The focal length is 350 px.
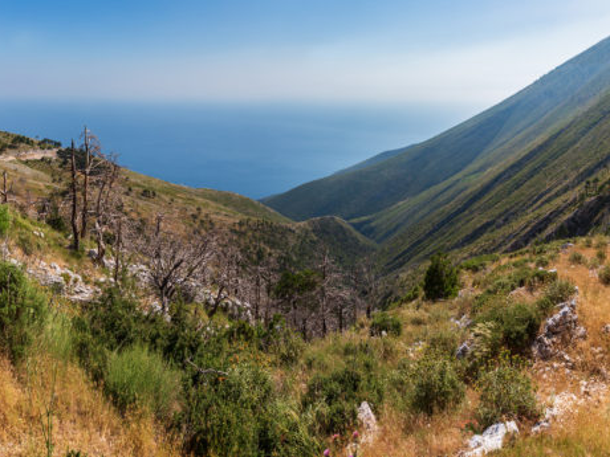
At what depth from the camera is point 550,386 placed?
674 centimetres

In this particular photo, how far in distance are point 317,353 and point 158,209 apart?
73.0 metres

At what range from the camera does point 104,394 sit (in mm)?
4793

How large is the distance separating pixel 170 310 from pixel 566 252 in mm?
21869

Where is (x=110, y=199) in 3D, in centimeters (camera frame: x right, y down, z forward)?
(-1681, -250, 2961)

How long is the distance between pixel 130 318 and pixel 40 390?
8.24 feet

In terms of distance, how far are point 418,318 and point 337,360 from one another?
990cm

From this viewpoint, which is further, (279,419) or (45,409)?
(279,419)

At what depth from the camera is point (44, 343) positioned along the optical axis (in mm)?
5003

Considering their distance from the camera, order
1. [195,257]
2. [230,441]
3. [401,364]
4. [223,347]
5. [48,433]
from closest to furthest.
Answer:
[48,433], [230,441], [223,347], [401,364], [195,257]

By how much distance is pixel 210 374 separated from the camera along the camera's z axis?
234 inches

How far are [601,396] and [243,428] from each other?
5.65 metres

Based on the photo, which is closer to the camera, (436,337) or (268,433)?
(268,433)

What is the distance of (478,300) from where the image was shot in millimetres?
15791

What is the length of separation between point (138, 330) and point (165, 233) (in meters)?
25.7

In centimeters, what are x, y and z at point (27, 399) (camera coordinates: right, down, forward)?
(-338, 208, 414)

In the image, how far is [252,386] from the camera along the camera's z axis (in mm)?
5960

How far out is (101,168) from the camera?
91.4ft

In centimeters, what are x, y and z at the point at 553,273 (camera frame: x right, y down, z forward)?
(928, 170, 1330)

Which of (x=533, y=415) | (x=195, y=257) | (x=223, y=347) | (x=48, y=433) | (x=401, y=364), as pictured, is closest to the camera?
(x=48, y=433)

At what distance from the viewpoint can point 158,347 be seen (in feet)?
21.4

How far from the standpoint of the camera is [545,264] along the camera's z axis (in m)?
18.2
